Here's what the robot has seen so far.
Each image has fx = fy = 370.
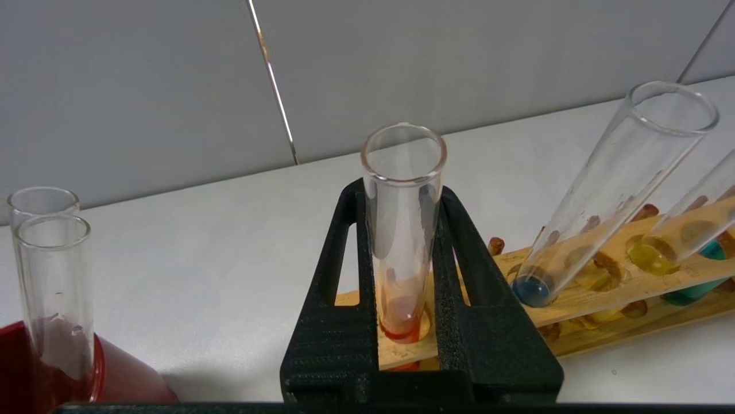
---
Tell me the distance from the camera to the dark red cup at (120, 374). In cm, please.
Roughly 16.6 centimetres
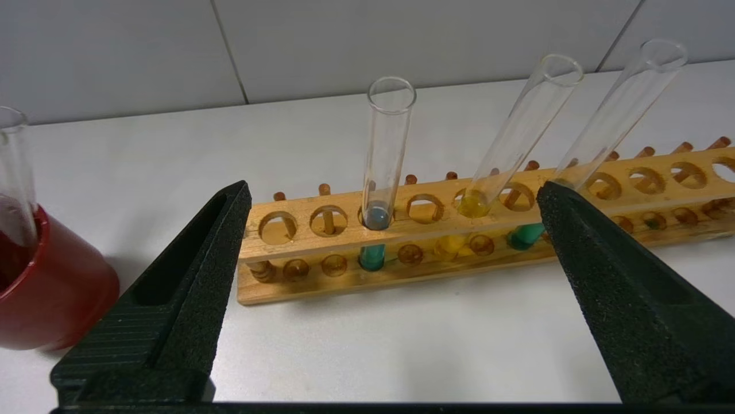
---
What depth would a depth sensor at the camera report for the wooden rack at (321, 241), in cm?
Roughly 21.6 centimetres
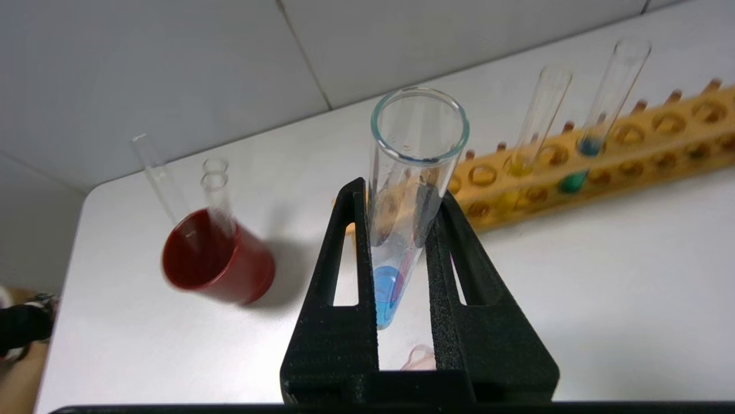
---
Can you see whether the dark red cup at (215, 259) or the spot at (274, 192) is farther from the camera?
The spot at (274, 192)
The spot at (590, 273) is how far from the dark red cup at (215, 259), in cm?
Roughly 37.5 centimetres
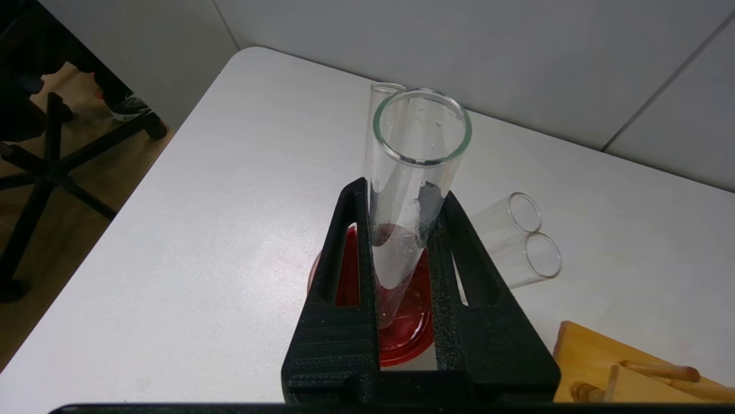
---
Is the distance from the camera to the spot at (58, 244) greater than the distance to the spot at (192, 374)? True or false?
True
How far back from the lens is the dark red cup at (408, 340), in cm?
Roughly 24.7 centimetres
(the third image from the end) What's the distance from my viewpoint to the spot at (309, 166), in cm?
Roughly 35.9 centimetres
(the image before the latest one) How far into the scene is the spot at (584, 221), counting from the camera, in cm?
Roughly 36.4 centimetres
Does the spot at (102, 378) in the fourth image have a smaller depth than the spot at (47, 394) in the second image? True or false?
False
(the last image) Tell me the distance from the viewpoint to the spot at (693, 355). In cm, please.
Roughly 26.5 centimetres
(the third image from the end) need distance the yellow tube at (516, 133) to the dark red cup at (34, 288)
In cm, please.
Roughly 27.0 centimetres
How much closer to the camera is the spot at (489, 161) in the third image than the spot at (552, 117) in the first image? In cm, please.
5.7 centimetres
